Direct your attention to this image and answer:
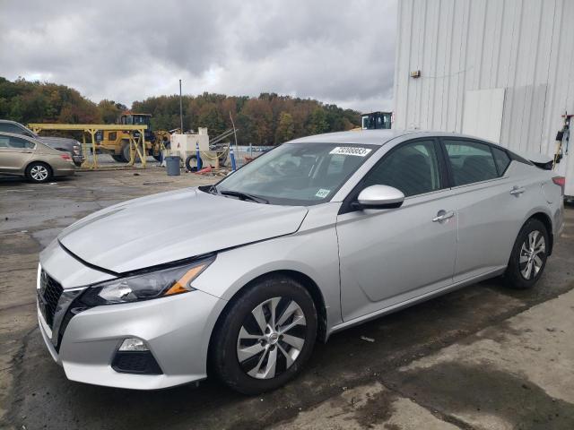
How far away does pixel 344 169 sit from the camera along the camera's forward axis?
2.99 metres

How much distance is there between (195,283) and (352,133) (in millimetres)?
2006

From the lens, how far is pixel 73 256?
7.96ft

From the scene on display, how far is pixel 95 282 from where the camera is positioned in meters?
2.13

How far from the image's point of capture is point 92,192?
12039 millimetres

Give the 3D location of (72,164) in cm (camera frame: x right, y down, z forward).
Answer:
(-721, -170, 1472)

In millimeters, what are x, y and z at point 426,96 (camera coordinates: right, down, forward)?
(3375, -2876, 10609)

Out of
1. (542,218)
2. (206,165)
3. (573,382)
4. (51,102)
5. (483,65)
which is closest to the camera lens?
(573,382)

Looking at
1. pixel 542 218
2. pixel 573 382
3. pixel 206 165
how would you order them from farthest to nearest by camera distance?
pixel 206 165 > pixel 542 218 > pixel 573 382

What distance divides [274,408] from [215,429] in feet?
1.10

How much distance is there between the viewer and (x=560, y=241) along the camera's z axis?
590 cm

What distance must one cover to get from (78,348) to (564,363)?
2.89m

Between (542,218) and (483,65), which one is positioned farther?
(483,65)

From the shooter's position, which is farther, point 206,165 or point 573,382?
point 206,165

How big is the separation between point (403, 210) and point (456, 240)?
1.93 feet

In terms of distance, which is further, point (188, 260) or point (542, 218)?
point (542, 218)

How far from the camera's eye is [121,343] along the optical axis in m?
2.08

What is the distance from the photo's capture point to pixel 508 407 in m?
2.36

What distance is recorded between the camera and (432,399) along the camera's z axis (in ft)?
7.95

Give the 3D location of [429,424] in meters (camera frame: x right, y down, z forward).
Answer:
(0.72, 1.06, 2.22)

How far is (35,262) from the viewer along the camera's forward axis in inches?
201

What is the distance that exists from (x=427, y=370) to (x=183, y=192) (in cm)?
229

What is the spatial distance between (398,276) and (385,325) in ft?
2.03
